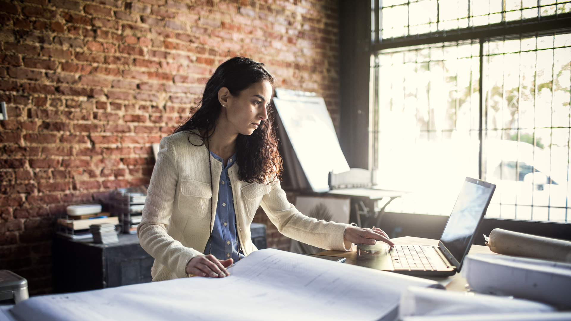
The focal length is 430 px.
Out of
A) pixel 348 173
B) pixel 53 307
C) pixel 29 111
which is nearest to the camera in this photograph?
pixel 53 307

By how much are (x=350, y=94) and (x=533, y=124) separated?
185 centimetres

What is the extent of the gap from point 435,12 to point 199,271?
13.0 feet

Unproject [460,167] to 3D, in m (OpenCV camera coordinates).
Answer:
(1.70, 0.06, 4.12)

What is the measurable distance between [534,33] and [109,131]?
3.64 meters

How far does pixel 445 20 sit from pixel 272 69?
178cm

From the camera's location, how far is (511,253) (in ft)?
4.46

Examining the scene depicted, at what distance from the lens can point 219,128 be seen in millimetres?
1838

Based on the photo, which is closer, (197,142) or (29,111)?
(197,142)

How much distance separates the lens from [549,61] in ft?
12.1

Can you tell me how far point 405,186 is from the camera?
4.44m

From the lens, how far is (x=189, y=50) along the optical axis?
348 cm

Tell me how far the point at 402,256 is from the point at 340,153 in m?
2.89

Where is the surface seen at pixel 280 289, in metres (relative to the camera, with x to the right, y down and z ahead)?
(-0.01, 0.28, 0.91)

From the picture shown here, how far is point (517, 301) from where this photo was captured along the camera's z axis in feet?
2.04

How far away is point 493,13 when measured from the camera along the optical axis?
3951 millimetres

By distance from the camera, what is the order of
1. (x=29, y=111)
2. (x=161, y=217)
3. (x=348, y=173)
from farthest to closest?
1. (x=348, y=173)
2. (x=29, y=111)
3. (x=161, y=217)

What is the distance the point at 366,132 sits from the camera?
4.70 metres

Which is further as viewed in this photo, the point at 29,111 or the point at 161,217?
the point at 29,111

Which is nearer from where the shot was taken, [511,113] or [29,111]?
[29,111]

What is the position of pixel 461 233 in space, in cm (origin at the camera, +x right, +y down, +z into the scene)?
(54, 22, 130)

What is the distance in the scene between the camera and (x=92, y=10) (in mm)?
2873

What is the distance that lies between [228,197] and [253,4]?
2.76 metres
